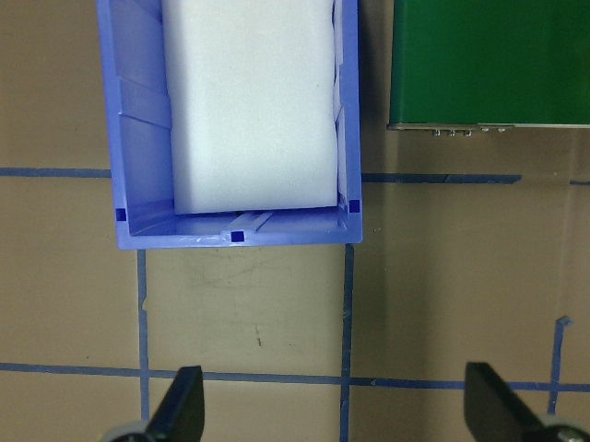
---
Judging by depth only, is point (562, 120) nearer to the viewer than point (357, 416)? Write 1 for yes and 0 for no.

1

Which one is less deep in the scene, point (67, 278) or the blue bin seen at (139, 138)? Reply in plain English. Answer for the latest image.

Of point (67, 278) and the blue bin seen at (139, 138), the one in front from the camera's view is the blue bin seen at (139, 138).

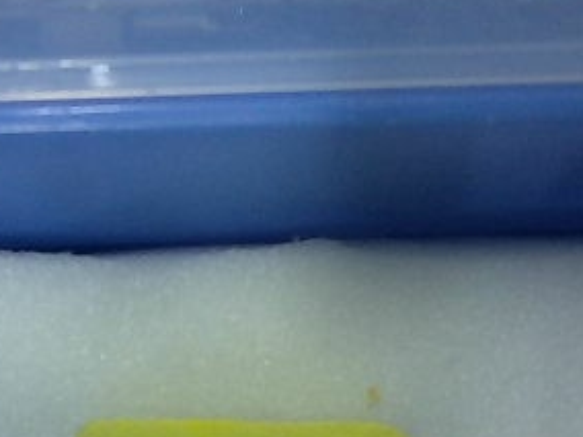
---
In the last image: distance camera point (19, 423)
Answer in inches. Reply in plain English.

Point (19, 423) appears at a camera distance of 7.2 in.

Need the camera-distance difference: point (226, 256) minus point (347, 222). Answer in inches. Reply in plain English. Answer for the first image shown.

Seen from the camera, point (226, 256) lies further off than point (347, 222) by about 6.1 in.

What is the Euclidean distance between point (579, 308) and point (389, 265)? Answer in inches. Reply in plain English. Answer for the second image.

From point (579, 308) to point (389, 265) it is 1.5 in.

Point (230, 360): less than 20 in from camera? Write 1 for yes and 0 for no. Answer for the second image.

1

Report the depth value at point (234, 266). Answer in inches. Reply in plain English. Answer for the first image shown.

Point (234, 266) appears at a camera distance of 19.2 in.

